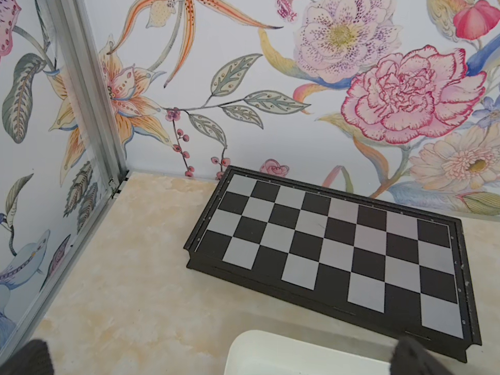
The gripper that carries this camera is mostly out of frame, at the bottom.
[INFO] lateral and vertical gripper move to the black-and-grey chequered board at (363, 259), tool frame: right 0.162 metres, down 0.186 metres
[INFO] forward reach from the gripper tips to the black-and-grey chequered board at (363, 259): 0.248 metres
